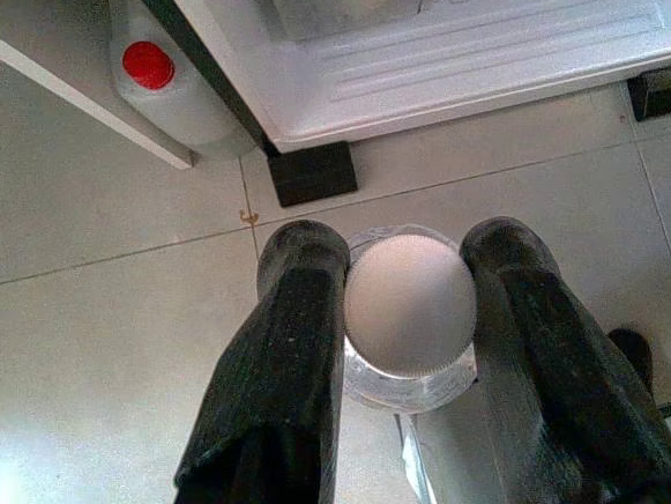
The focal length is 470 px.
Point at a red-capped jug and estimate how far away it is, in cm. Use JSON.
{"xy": [161, 83], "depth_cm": 46.8}
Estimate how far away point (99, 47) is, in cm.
45.7
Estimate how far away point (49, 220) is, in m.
0.700
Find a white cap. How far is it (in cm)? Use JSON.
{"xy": [410, 301], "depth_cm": 8.7}
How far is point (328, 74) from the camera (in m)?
0.603
